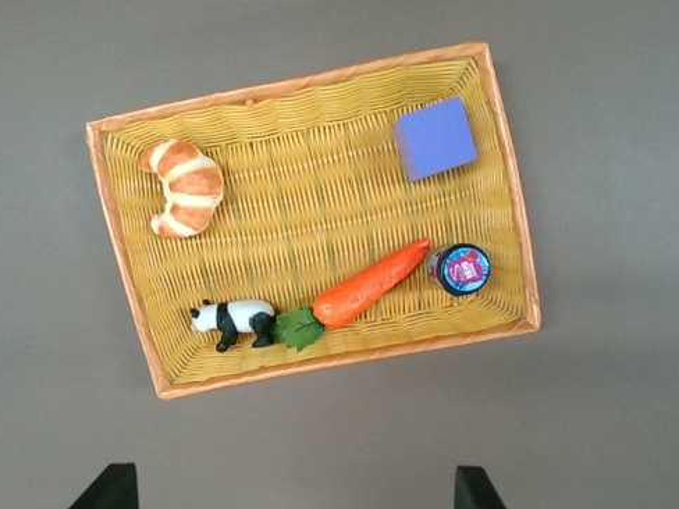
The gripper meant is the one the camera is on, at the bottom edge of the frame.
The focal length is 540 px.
[request] vertical distance from gripper axis to the basket @ <320, 200> (tool frame)? Round it.
[reply] Up 13 cm
[request] Depth of the basket @ <320, 200> from the viewer? Round it.
[reply] ~58 cm
